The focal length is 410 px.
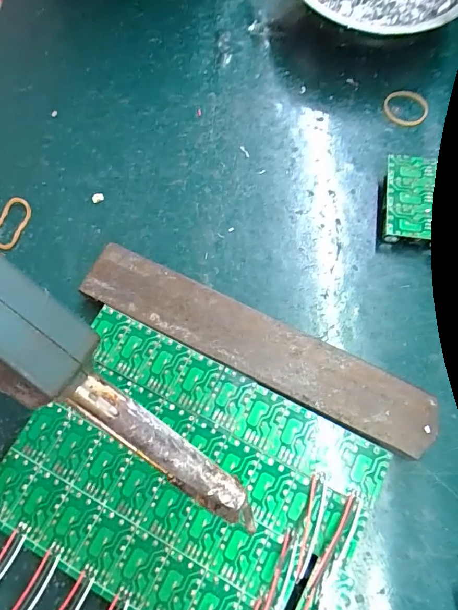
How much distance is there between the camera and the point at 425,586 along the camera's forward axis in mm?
196

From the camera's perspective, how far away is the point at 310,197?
264mm

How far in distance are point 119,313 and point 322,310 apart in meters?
0.116

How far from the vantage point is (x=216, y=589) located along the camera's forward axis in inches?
7.31

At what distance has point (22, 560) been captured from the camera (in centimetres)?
20.1

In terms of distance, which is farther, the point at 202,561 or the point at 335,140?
the point at 335,140

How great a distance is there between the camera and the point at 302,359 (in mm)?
216

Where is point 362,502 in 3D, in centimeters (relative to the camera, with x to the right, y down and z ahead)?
(6.3, 9.4, 19.6)

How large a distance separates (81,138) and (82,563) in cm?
25.8

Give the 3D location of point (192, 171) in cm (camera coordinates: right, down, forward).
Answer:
(-2.4, -8.9, 27.4)

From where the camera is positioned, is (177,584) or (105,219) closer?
(177,584)

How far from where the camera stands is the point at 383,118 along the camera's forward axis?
28.1 cm

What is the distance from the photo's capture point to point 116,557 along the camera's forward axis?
0.190m

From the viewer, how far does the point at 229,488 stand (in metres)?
0.159

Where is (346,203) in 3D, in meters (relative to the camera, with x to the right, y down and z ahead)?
(0.074, -0.064, 0.260)

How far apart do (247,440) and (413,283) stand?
13.3 cm

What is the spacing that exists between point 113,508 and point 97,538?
0.047 ft

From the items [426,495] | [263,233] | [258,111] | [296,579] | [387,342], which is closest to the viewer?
[296,579]

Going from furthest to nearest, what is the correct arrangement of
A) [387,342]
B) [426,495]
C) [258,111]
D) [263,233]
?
[258,111] > [263,233] > [387,342] > [426,495]

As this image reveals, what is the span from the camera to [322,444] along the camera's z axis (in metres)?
0.204

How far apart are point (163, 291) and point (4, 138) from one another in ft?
0.579

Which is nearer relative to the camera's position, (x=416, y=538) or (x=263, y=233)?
(x=416, y=538)

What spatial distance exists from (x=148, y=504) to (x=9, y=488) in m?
0.069
